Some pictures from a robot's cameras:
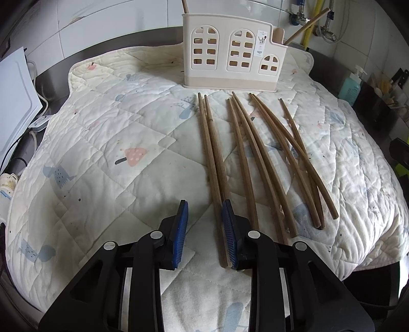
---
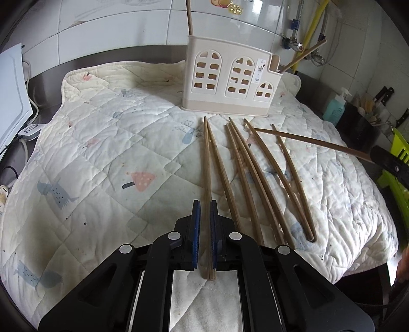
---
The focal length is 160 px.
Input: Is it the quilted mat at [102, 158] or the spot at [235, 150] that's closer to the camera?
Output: The quilted mat at [102, 158]
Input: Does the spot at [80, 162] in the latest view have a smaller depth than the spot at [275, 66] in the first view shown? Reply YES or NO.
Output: YES
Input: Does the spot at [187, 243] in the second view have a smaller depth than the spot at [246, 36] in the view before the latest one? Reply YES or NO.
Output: YES
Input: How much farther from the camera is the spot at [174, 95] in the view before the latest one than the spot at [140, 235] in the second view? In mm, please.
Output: 121 mm
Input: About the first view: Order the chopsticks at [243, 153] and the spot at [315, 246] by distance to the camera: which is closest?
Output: The spot at [315, 246]
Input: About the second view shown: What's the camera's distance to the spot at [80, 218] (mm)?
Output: About 116 mm
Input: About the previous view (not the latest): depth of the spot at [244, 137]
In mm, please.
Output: About 187 mm
